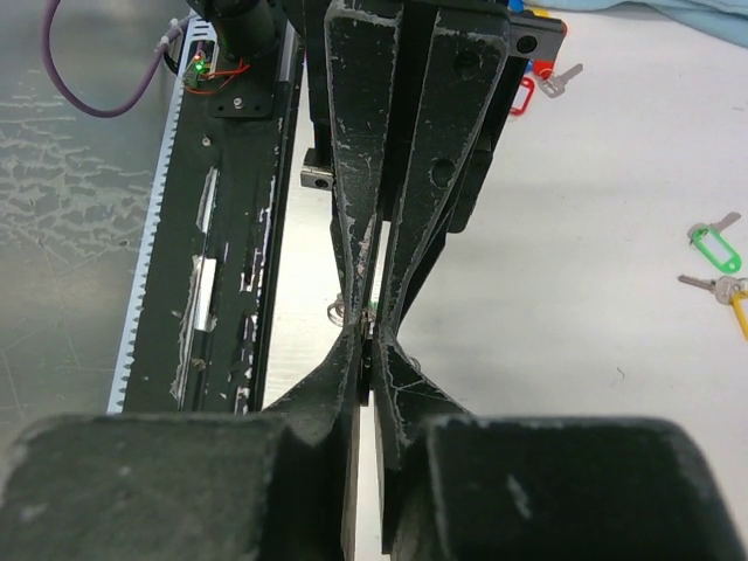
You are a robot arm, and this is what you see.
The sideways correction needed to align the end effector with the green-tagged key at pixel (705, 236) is 306 millimetres to the right.
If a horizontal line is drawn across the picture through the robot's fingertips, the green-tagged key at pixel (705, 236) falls above it.
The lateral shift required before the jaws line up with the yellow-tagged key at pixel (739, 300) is 322 millimetres to the right.
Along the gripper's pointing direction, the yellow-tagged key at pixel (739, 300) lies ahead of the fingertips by 154 millimetres.
